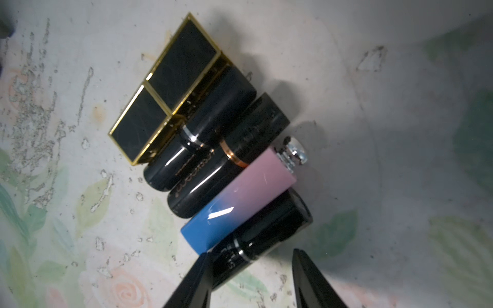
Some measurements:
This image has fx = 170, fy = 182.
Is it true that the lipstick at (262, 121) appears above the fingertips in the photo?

Yes.

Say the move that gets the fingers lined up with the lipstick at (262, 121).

Right: 0.6 cm; up: 6.7 cm.

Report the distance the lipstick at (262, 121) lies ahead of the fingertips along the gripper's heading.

Around 1.6 cm.

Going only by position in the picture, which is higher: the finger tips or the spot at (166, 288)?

The finger tips.

